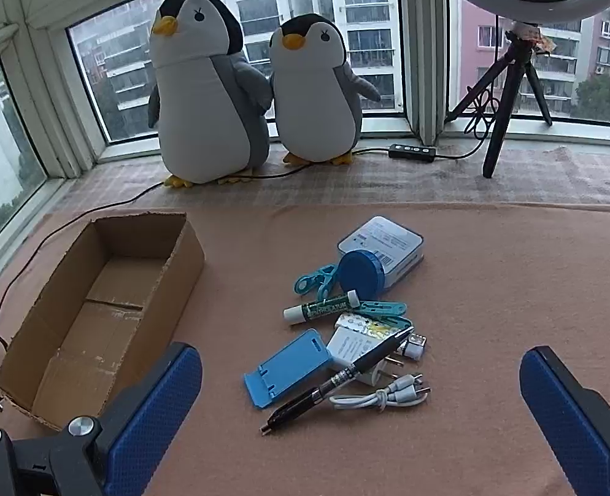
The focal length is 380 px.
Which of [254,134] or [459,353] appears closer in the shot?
[459,353]

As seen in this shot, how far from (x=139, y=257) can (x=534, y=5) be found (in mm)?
588

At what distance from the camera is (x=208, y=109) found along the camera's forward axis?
0.496 m

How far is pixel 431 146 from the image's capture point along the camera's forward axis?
21.70 inches

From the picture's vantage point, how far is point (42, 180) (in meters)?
0.687

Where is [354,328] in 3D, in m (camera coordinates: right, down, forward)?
(0.043, 0.071, 0.328)

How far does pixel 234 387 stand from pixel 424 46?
1.564 ft

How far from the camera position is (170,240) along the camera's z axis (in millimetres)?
437

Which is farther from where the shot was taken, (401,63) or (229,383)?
(401,63)

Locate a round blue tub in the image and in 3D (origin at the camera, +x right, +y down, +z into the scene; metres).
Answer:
[362, 273], at (0.053, 0.024, 0.347)

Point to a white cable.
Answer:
[382, 398]

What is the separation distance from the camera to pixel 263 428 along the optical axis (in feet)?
0.918

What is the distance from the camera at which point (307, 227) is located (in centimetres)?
45.6

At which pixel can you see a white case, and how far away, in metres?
(388,241), 0.379 metres

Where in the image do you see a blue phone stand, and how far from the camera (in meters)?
[287,367], 0.306 meters

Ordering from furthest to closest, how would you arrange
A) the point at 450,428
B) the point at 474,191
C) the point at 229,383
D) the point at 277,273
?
the point at 474,191
the point at 277,273
the point at 229,383
the point at 450,428

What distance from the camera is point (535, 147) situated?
50.9cm

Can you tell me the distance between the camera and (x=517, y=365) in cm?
27.5

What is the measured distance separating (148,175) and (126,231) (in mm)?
240

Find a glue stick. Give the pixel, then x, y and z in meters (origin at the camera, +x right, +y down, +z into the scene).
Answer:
(321, 307), at (0.014, 0.054, 0.342)

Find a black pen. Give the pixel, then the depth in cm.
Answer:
(339, 382), 27.5 cm

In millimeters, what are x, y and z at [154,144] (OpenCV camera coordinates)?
(-309, -204, 705)

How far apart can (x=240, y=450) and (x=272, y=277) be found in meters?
0.189
